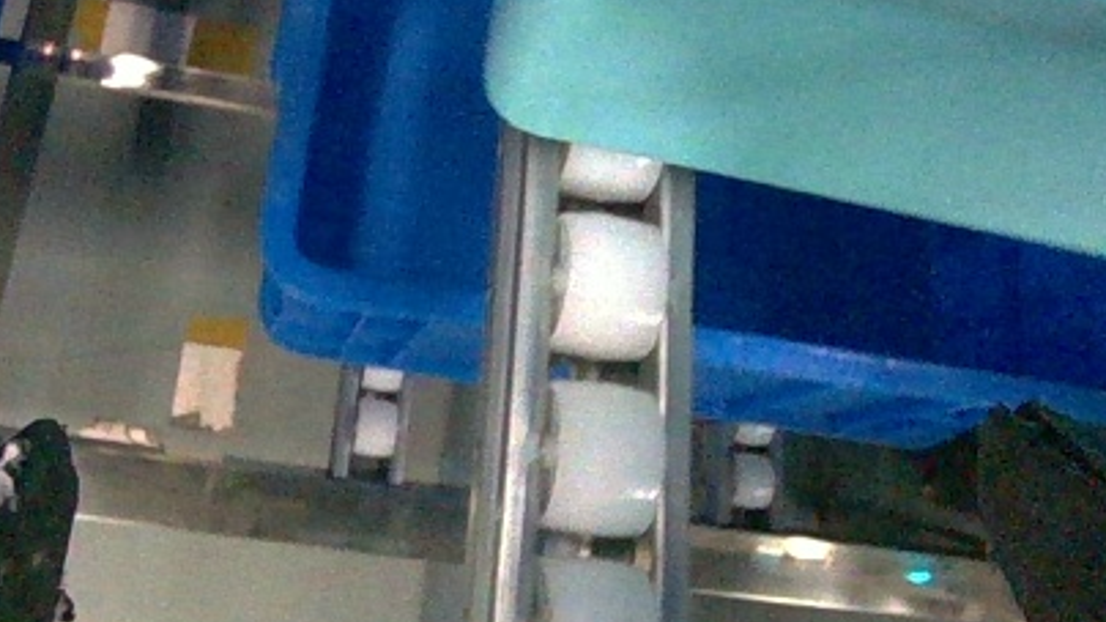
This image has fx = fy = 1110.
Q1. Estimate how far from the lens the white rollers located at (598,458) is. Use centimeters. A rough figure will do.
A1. The z-distance from the camera to the white rollers located at (598,458) is 22 centimeters.

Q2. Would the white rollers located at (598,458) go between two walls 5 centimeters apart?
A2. Yes

